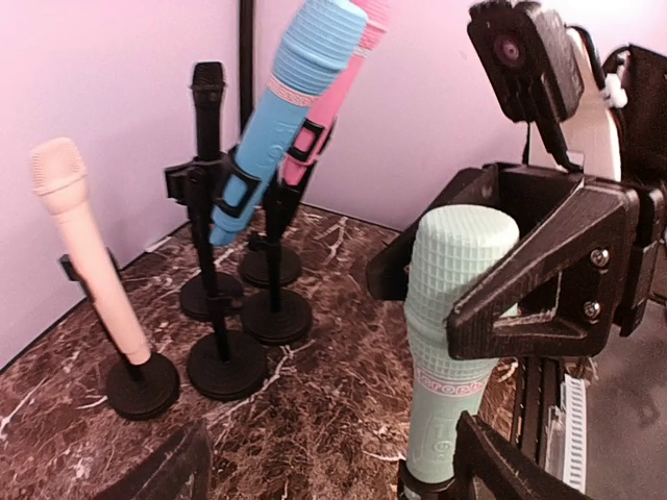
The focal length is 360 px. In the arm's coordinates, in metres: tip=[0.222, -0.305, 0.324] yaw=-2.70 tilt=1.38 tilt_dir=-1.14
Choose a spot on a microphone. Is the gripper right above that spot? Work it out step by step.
Microphone: pixel (58, 169)
Spot straight below the gripper: below the picture
Offset right in the picture ≈ -0.205 m
Offset up in the picture ≈ 0.165 m
Picture right, in the arm's axes = (cos(yaw), sin(yaw)) = (cos(-2.70), sin(-2.70)) = (-0.904, -0.427)
Picture up, in the arm's axes = (-sin(yaw), cos(yaw)) = (0.427, -0.904)
Move = offset right × picture right + offset up × picture up = -0.205 × (-0.904, -0.427) + 0.165 × (0.427, -0.904) = (0.256, -0.062) m
Goal = tip + move = (0.222, -0.305) + (0.256, -0.062) = (0.478, -0.367) m
Length of the move = √(0.256² + (-0.062)²) = 0.263 m
Lined up (within 0.02 m)? 0.263 ≥ 0.02, so no
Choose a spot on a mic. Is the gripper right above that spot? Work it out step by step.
Mic: pixel (323, 35)
Spot straight below the gripper: below the picture
Offset right in the picture ≈ -0.009 m
Offset up in the picture ≈ 0.168 m
Picture right, in the arm's axes = (cos(yaw), sin(yaw)) = (cos(-2.70), sin(-2.70)) = (-0.904, -0.427)
Picture up, in the arm's axes = (-sin(yaw), cos(yaw)) = (0.427, -0.904)
Move = offset right × picture right + offset up × picture up = -0.009 × (-0.904, -0.427) + 0.168 × (0.427, -0.904) = (0.080, -0.148) m
Goal = tip + move = (0.222, -0.305) + (0.080, -0.148) = (0.302, -0.453) m
Length of the move = √(0.080² + (-0.148)²) = 0.168 m
Lined up (within 0.02 m)? 0.168 ≥ 0.02, so no
